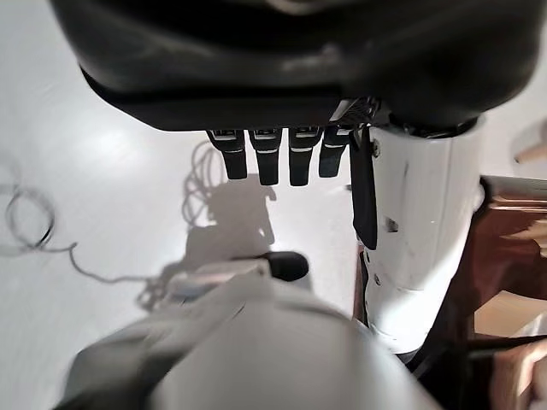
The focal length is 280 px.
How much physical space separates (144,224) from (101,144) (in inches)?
4.85

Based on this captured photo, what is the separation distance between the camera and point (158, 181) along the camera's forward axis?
39.0cm

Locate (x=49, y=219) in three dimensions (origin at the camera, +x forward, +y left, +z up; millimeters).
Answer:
(365, 310, -26)

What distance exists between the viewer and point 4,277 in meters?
0.356

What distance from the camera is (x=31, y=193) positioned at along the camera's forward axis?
1.190 feet

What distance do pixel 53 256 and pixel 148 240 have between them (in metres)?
0.120

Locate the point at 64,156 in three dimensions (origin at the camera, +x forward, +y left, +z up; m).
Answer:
(0.369, 0.291, 0.059)

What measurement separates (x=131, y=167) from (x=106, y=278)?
15.8cm

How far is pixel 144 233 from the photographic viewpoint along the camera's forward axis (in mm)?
389

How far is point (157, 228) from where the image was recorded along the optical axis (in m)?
0.392

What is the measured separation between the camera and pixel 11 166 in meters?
0.361

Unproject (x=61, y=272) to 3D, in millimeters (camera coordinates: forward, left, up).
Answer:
(368, 296, -96)

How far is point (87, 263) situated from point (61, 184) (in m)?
0.111

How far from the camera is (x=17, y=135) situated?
36.2 cm

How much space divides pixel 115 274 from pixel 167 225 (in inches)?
3.83

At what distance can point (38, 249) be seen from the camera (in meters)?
0.364

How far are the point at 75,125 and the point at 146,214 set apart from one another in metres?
0.152

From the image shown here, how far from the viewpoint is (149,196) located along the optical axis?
15.26 inches
